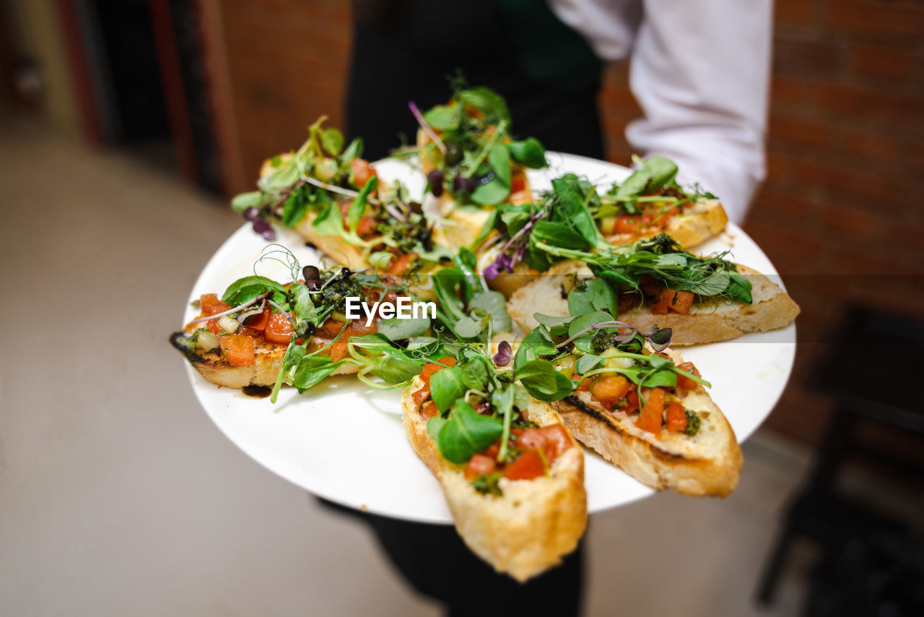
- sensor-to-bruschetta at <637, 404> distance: 35.9 cm.
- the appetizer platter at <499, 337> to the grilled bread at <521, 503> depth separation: 8.3 cm.
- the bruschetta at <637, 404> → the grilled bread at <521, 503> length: 7.5 cm.
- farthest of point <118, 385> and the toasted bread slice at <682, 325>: The toasted bread slice at <682, 325>.
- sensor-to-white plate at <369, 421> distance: 36.4 cm.
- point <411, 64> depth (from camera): 59.7 cm.
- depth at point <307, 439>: 34.5 cm.
